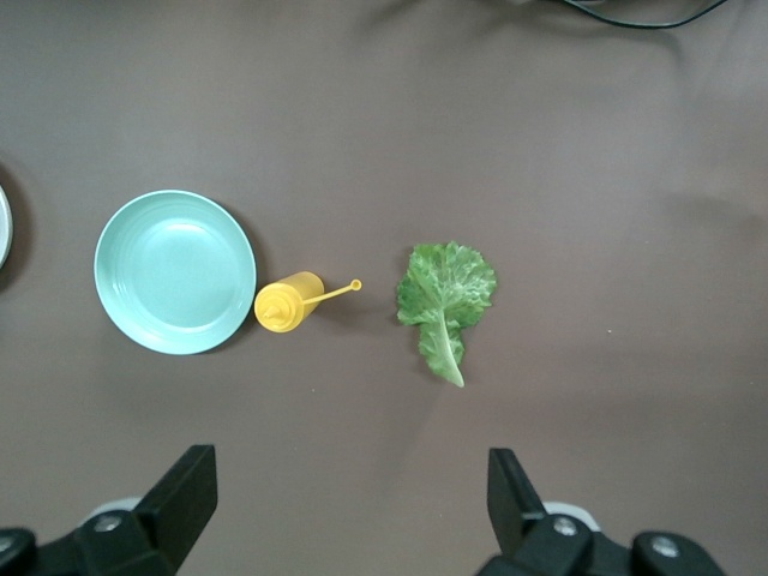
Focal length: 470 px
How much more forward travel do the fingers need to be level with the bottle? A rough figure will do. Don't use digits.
two hundred seventy-five millimetres
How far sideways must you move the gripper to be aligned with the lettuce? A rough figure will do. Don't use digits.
right by eighty-seven millimetres
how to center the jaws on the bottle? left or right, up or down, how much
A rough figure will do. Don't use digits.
left by seventy-seven millimetres / up by fifteen millimetres
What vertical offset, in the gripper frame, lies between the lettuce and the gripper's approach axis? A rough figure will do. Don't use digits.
up by eight millimetres
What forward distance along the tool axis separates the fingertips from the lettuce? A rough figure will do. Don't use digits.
three hundred ninety-nine millimetres
